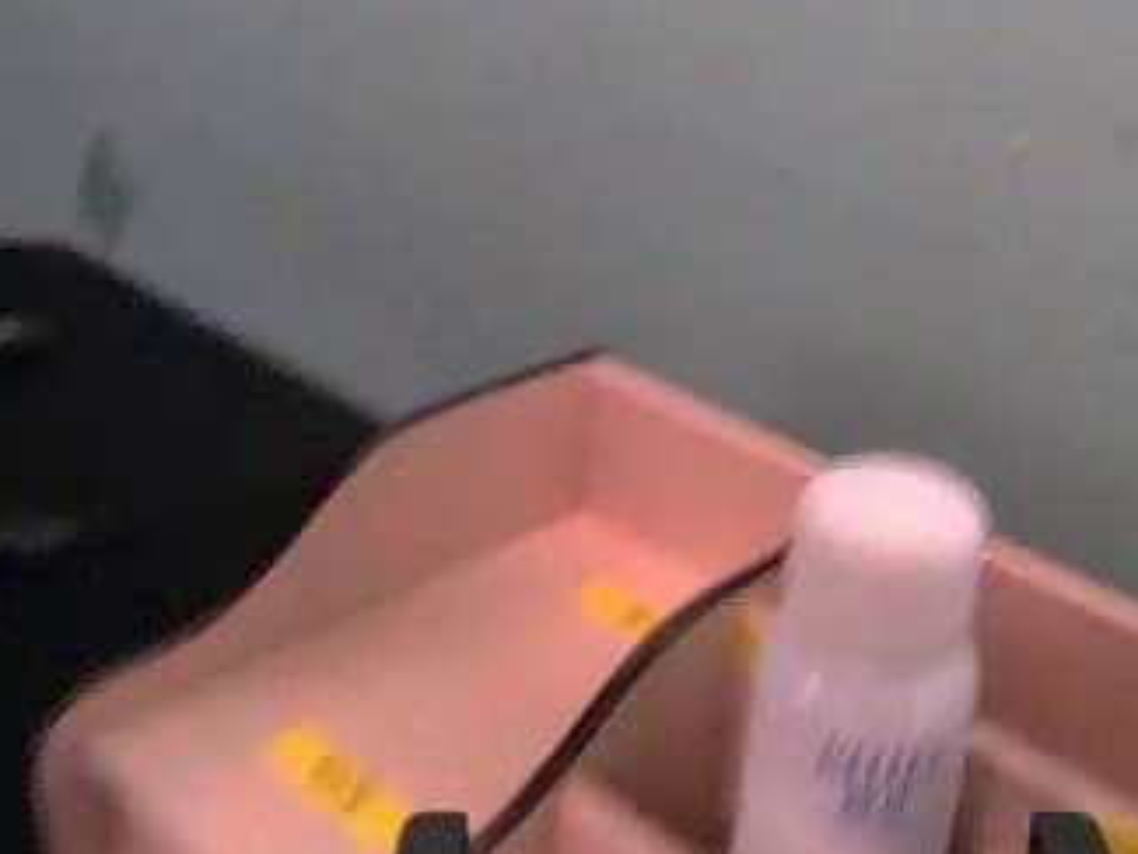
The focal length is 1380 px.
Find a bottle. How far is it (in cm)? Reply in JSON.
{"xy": [870, 666], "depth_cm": 25.0}
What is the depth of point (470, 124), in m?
0.576
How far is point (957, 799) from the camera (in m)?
0.275
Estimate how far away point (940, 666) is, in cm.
25.2
